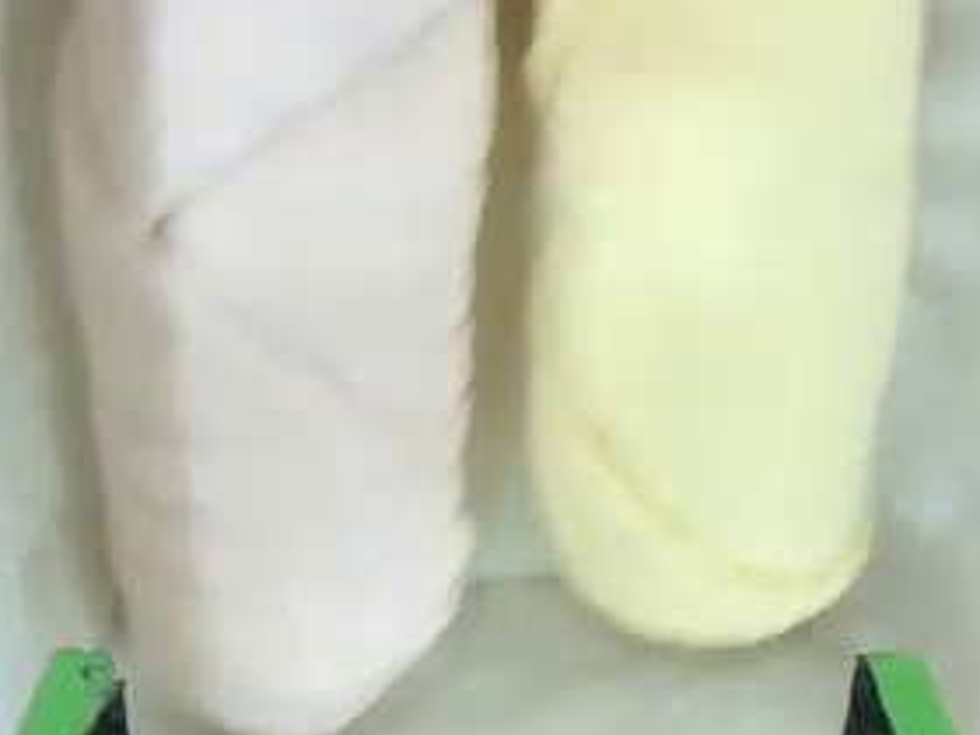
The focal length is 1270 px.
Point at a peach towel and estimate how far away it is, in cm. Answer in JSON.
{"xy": [274, 176], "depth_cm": 19.9}
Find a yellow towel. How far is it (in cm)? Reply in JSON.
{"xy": [719, 106], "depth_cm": 21.7}
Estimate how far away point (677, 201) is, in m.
0.23
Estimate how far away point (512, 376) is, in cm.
30.3
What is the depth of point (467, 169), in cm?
21.8
